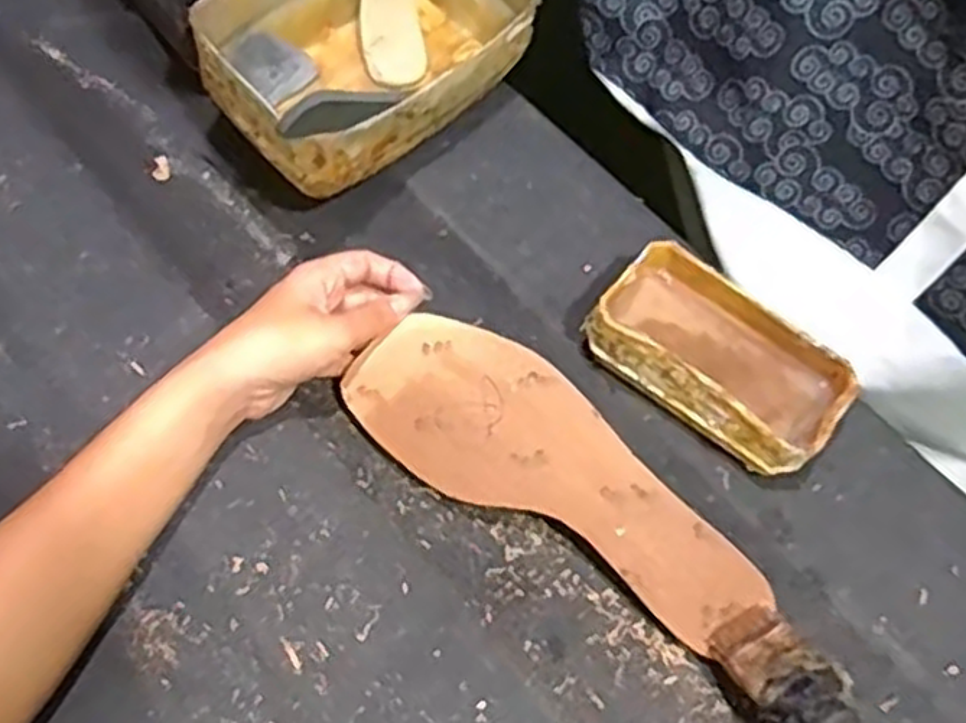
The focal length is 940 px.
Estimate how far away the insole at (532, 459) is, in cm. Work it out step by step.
Edges: (365, 349), (776, 607)
Physical size ≈ 24.5 cm
Apparent size = sqrt((776 - 365)^2 + (607 - 349)^2) = 485 px
Distance from the camera = focal length * physical size / apparent size = 940 * 24.5 / 485 = 47.5 cm
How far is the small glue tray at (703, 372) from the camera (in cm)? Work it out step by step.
Edges: (613, 282), (830, 438)
Physical size ≈ 13.9 cm
Apparent size = sqrt((830 - 613)^2 + (438 - 282)^2) = 267 px
Distance from the camera = focal length * physical size / apparent size = 940 * 13.9 / 267 = 48.9 cm
